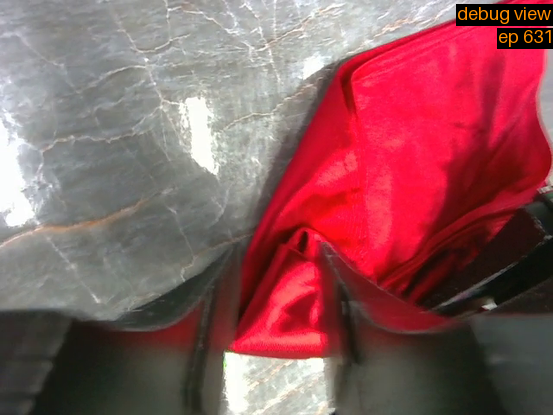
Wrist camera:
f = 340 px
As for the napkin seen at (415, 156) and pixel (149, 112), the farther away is the napkin seen at (415, 156).
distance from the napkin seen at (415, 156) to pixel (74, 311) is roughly 18 centimetres
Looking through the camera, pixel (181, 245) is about 14 centimetres away.
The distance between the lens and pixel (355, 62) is 15 centimetres.
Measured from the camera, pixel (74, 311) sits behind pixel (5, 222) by 2 centimetres.
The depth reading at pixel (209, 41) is 12 centimetres.
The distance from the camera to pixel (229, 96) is 13 centimetres.
